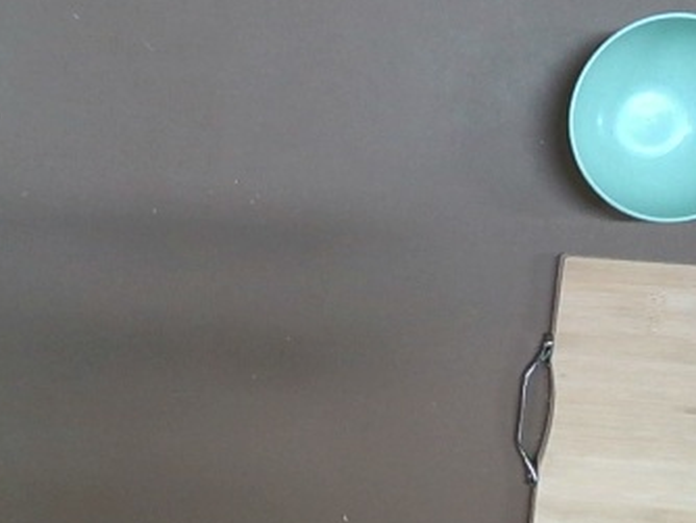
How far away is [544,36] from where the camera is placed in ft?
1.837

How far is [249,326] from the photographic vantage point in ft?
2.000

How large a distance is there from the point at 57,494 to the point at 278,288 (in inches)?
9.69

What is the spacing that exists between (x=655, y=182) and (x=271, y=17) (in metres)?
0.292

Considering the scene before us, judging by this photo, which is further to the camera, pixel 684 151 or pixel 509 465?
pixel 509 465

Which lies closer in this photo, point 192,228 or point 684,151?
point 684,151

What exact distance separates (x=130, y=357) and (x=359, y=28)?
0.983 ft

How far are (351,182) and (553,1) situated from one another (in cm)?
19.0

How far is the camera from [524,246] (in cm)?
58.5

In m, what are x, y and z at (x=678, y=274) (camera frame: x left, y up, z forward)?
(-0.236, -0.009, 0.567)

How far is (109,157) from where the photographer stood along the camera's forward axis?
597mm

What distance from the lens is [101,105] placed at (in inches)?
23.27

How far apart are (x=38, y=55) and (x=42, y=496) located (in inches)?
13.46

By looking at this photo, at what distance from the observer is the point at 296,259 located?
599 mm

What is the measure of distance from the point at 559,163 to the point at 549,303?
0.102 meters

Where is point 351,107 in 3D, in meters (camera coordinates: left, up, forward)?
(-0.002, 0.111, 0.578)

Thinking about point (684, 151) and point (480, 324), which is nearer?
point (684, 151)

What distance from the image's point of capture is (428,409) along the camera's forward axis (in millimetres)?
609

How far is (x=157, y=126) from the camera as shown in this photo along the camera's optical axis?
0.590 metres

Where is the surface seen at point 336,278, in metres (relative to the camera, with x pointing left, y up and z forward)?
(0.008, -0.012, 0.599)

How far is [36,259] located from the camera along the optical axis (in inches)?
24.16
